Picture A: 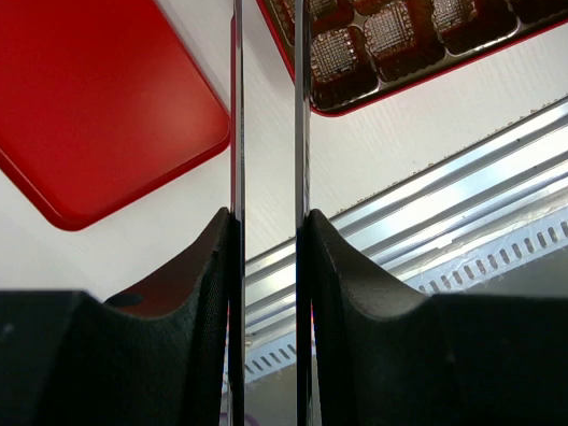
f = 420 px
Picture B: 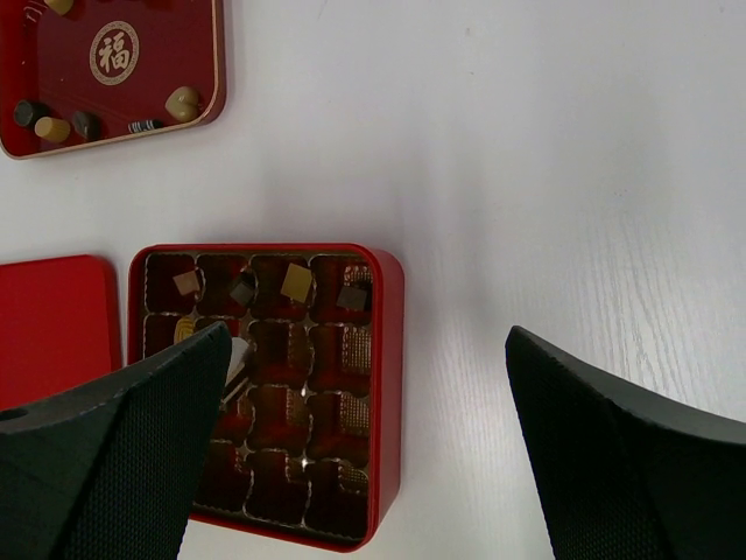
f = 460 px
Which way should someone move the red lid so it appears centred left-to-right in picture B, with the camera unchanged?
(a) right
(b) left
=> (a) right
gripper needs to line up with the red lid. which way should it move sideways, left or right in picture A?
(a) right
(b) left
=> (b) left
